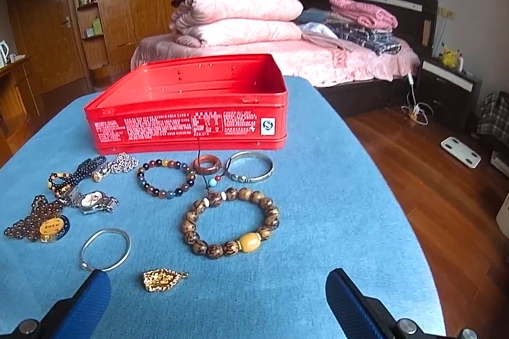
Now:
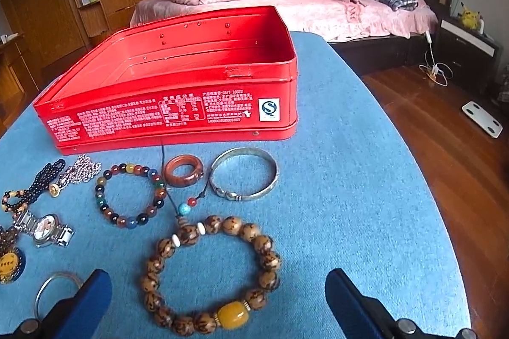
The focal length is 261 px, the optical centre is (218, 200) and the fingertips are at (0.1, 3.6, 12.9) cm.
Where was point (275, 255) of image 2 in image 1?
[275, 207]
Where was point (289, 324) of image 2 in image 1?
[287, 250]
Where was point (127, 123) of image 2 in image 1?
[164, 131]
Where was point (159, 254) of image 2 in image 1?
[195, 208]
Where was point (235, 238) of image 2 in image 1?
[247, 202]
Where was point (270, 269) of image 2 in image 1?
[272, 214]
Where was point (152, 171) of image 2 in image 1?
[183, 164]
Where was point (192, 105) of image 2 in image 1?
[214, 120]
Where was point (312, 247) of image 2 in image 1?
[298, 207]
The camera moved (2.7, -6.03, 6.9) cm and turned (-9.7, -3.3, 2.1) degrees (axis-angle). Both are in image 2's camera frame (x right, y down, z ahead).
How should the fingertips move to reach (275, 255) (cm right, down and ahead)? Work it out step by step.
In image 1: (275, 207)
Lens distortion: small
Without the rotation = (275, 207) rotated by (9.7, 3.3, -2.1) degrees = (291, 160)
Shift in y = 160 − 255 = -95 px
Pixels from centre = 160 − 200 = -40 px
Depth = (focal length × move down − pixels from centre × move ahead) ÷ shift = (261 × (-6.03) − (-40) × 6.9) ÷ (-95) = (-1573.83 − (-276)) ÷ (-95) = -1297.83 ÷ (-95) = 13.7 cm
Right of the camera = (x − centre x) × depth ÷ focal length = (275 − 218) × 13.7 ÷ 261 = 3.0 cm
Down from the camera = (y − centre y) × depth ÷ focal length = (255 − 200) × 13.7 ÷ 261 = 2.9 cm
From the fingertips = (right, down, depth) − fingertips = (3.0, 2.9, 13.7) − (0.1, 3.6, 12.9) = (2.9, -0.7, 0.8) cm
Between the fingers? maybe
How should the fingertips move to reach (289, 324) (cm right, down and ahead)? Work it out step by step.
In image 1: (287, 250)
Lens distortion: too large to triangulate
Estimated depth ≈ 11.8 cm
Right of the camera ≈ 3.6 cm
Down from the camera ≈ 6.3 cm
From the fingertips = (right, down, depth) − fingertips = (3.6, 6.3, 11.8) − (0.1, 3.6, 12.9) = (3.5, 2.7, -1.1) cm
Between the fingers? no
